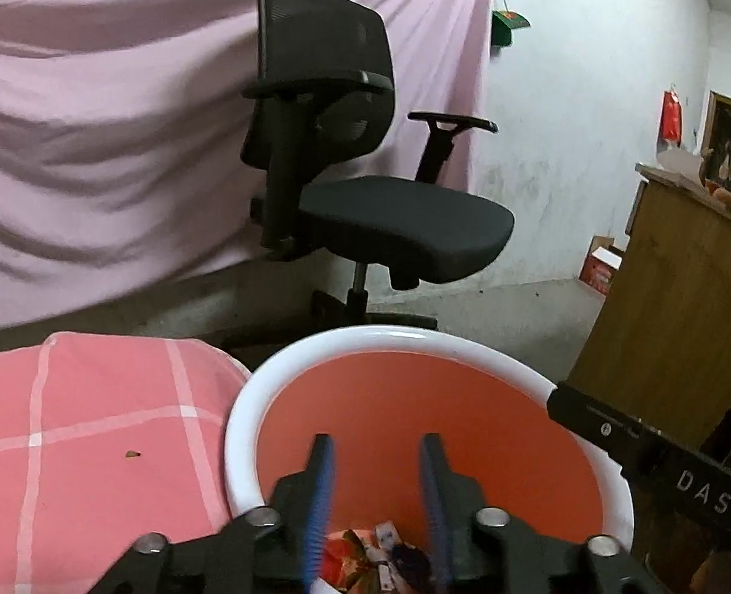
What distance is the surface at (378, 223) from the camera at? -> 0.532 m
If I drew a straight line from the surface at (378, 223) to the surface at (134, 483), how long would it be? -> 0.453 m
Estimate the camera's range to the surface at (134, 483). -> 0.144 m
Checking: how far is the surface at (69, 187) from my camera right now? -> 0.641 m
What's the distance from my viewpoint to the surface at (445, 572)? -> 0.060 m
Say whether the surface at (183, 168) sits closer to the lens than the surface at (522, 316) does. (yes/no) -> Yes
